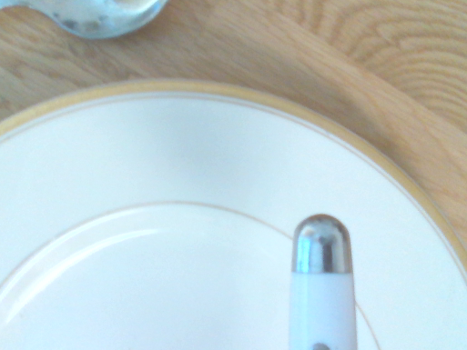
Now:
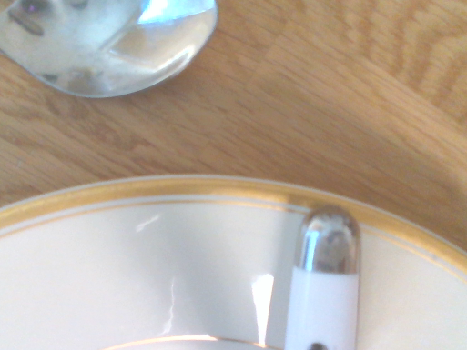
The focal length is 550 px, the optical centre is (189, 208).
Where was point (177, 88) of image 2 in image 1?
[156, 36]
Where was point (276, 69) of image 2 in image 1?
[221, 22]
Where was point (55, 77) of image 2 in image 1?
[76, 23]
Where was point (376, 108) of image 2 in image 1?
[289, 46]
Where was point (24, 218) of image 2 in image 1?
[56, 108]
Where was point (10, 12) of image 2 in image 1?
out of view
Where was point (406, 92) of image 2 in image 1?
[309, 35]
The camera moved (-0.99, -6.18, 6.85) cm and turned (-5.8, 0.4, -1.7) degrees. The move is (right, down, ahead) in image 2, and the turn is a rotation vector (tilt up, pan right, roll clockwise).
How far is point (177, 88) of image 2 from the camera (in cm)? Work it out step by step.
Match in image 1: (156, 36)
Lens distortion: small
Corrected for the turn = (156, 36) rotated by (5.8, -0.4, 1.7) degrees = (157, -28)
Shift in y = -28 - 88 = -116 px
Pixels from centre = -28 - 208 = -236 px
Depth = (focal length * move down - pixels from centre * move ahead) / shift = (550 * (-6.18) - (-236) * 6.85) / (-116) = (-3399 - (-1616.6)) / (-116) = -1782.4 / (-116) = 15.4 cm
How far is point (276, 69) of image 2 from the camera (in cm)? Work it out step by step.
Match in image 1: (221, 22)
Lens distortion: small
Corrected for the turn = (221, 22) rotated by (5.8, -0.4, 1.7) degrees = (225, -41)
Shift in y = -41 - 69 = -110 px
Pixels from centre = -41 - 208 = -249 px
Depth = (focal length * move down - pixels from centre * move ahead) / shift = (550 * (-6.18) - (-249) * 6.85) / (-110) = (-3399 - (-1705.65)) / (-110) = -1693.35 / (-110) = 15.4 cm
